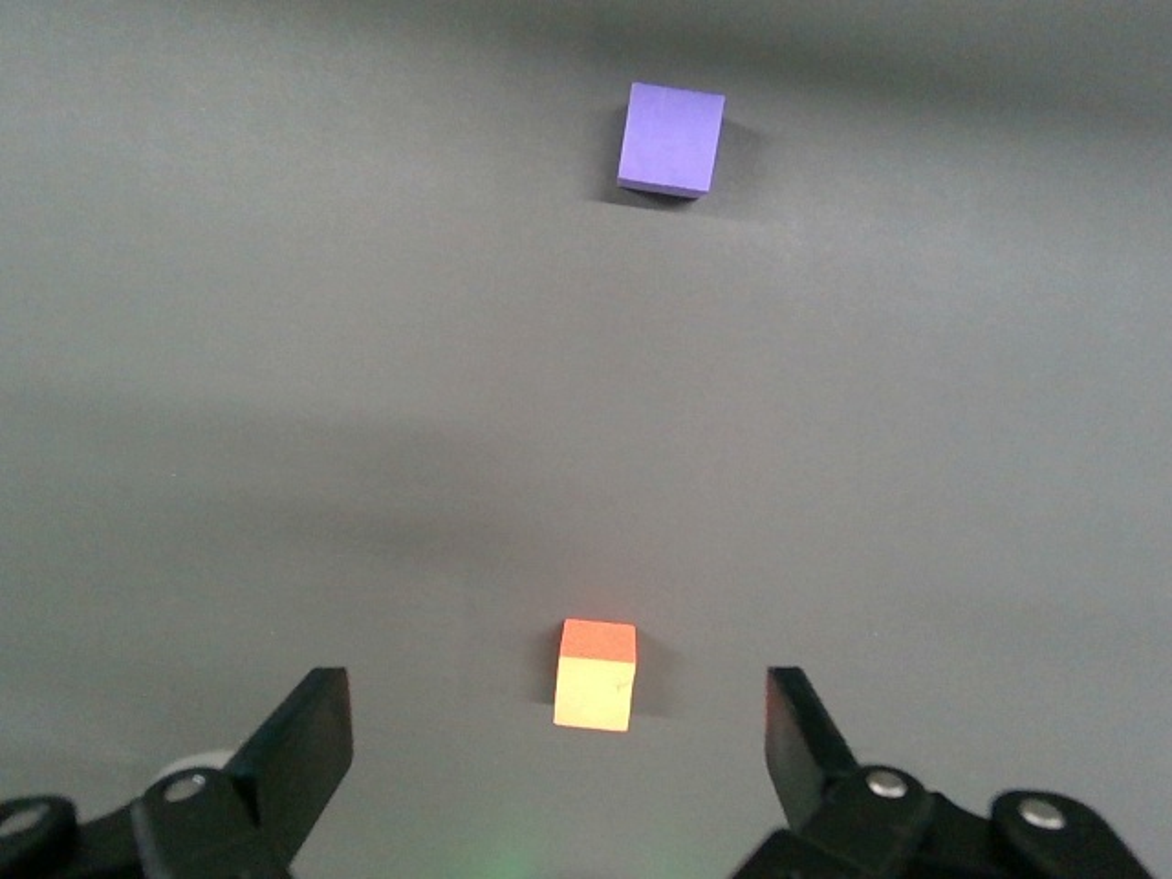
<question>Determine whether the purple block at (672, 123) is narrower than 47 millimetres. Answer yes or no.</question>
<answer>No</answer>
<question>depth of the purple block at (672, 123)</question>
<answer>460 millimetres</answer>
